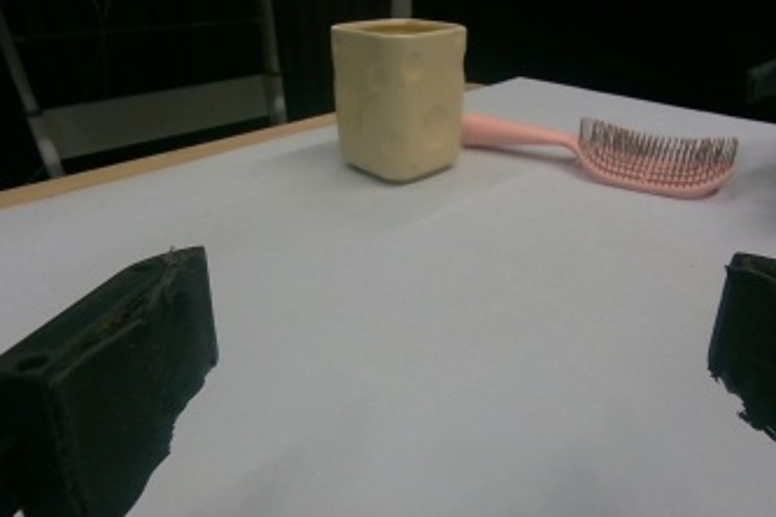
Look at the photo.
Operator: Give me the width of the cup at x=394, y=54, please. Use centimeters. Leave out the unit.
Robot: 9.8
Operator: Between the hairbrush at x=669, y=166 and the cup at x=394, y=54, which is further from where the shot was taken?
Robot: hairbrush
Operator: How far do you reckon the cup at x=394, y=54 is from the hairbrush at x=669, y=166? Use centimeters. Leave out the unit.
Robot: 23.4
